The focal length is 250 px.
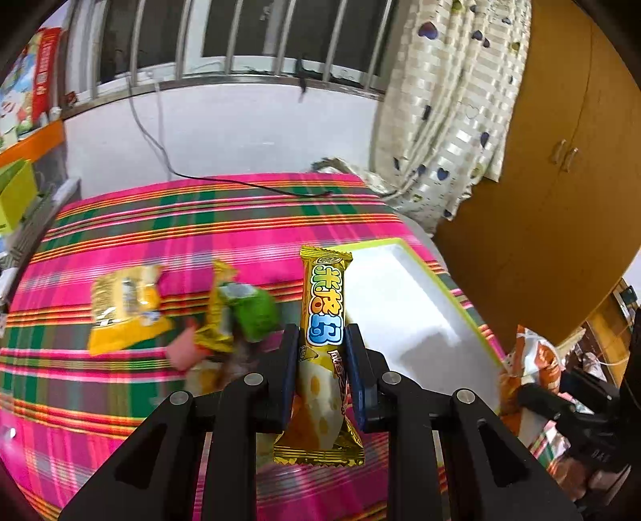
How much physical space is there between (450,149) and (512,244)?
16.92 inches

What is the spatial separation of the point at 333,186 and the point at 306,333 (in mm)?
476

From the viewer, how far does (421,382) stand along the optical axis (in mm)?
234

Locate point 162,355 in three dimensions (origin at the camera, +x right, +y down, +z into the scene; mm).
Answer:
(-161, 89, 205)

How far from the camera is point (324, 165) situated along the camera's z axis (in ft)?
2.26

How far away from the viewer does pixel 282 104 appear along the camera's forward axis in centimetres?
58.2

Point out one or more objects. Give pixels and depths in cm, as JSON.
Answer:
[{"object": "bench", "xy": [240, 225], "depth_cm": 37.5}, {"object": "plaid tablecloth", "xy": [168, 232], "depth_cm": 33.4}, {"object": "white tray", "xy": [405, 317], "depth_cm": 29.6}, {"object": "long yellow snack bar", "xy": [323, 321], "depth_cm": 11.4}]

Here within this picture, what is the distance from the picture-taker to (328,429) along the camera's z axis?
0.08 meters

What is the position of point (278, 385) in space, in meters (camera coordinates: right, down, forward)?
(-0.014, 0.040, 0.078)

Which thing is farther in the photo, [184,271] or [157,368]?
[184,271]

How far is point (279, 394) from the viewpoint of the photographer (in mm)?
74

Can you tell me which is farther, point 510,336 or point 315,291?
point 510,336

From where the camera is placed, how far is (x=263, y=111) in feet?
1.90

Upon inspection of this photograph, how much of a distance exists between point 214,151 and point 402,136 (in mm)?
570

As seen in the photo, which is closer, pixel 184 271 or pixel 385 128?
pixel 184 271

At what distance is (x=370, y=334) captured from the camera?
0.886 feet

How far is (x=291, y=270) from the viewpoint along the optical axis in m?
0.32

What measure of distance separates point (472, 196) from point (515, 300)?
462 millimetres
